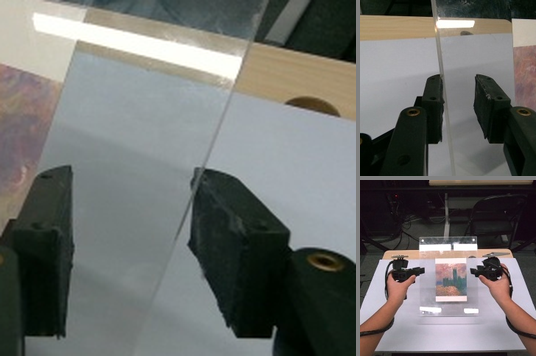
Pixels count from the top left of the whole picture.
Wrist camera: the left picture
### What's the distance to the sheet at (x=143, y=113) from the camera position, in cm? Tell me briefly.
The sheet at (x=143, y=113) appears at a camera distance of 12.5 cm.

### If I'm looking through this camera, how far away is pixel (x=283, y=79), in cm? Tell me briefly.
The z-distance from the camera to pixel (x=283, y=79) is 39.8 cm.

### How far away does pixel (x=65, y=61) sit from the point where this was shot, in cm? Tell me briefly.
In this image, the depth of pixel (x=65, y=61) is roughly 13.0 cm.

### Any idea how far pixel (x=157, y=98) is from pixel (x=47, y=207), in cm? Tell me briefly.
Going straight from pixel (x=157, y=98) to pixel (x=47, y=207) covers 5.9 cm.

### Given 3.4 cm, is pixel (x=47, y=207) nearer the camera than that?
no

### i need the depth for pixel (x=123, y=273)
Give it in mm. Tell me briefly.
From the viewpoint of this photo, pixel (x=123, y=273) is 120 mm away.

